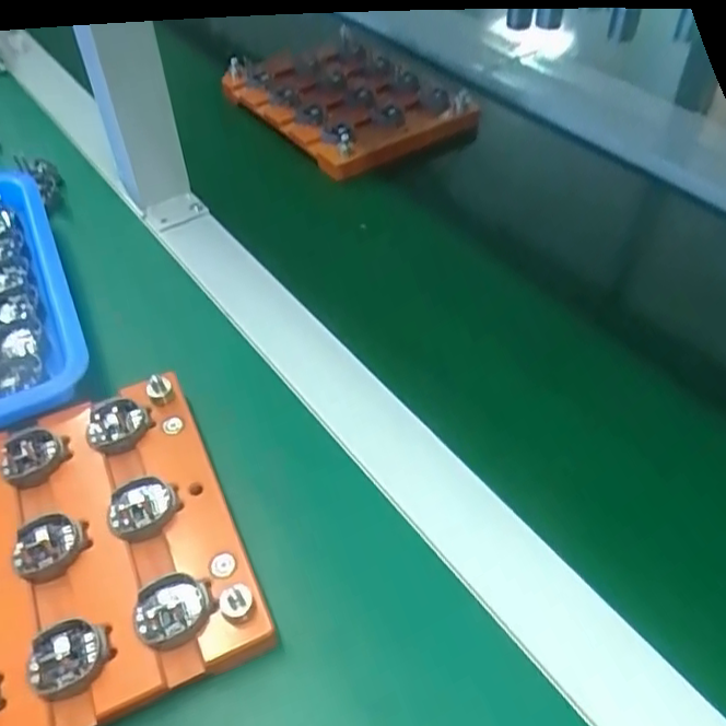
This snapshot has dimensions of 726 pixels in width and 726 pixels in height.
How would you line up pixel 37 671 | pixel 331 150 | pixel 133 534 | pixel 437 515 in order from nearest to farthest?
pixel 37 671, pixel 133 534, pixel 437 515, pixel 331 150

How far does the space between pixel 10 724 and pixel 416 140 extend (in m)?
0.473

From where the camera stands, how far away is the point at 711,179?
908 millimetres

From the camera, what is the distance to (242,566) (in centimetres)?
27.4

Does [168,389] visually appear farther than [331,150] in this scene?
No

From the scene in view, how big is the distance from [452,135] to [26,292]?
1.188 feet

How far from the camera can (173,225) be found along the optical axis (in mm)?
466

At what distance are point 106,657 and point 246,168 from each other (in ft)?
1.541

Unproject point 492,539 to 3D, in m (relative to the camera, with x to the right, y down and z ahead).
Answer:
(0.061, 0.083, 0.313)

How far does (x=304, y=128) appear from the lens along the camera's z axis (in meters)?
0.541

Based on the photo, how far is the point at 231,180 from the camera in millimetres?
623

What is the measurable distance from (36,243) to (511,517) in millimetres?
344

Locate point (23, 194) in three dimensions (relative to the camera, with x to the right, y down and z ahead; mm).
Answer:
(-228, -113, 446)

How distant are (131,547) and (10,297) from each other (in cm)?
19.6

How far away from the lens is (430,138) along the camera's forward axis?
0.556m

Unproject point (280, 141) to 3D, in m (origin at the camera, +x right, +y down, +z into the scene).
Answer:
(-0.077, -0.206, 0.618)

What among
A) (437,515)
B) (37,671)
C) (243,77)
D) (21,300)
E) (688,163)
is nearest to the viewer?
(37,671)

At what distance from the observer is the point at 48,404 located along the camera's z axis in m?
0.329

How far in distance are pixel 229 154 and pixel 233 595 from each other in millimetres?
414

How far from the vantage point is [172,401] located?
12.96 inches

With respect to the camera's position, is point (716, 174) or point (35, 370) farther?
point (716, 174)

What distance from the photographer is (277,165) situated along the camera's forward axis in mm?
656

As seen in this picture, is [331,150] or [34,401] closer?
[34,401]
